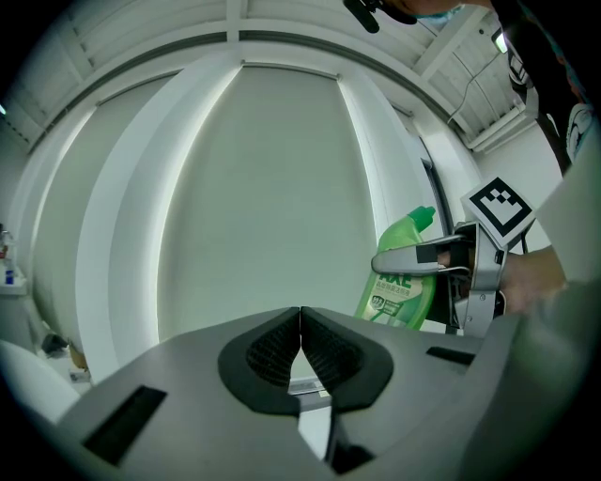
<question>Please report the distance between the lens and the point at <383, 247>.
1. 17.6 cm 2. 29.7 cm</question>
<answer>1.</answer>
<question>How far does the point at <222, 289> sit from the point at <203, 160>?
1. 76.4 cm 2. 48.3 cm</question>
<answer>2.</answer>
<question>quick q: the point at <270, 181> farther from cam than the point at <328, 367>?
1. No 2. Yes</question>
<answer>2.</answer>
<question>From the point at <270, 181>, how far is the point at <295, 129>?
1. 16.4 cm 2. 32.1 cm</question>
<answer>2.</answer>
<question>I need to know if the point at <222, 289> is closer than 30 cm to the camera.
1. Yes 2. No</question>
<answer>2.</answer>
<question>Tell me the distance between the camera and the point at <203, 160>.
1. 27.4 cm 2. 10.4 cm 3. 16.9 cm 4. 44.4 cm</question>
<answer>4.</answer>
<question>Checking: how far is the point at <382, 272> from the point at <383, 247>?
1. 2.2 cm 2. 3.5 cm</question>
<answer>2.</answer>
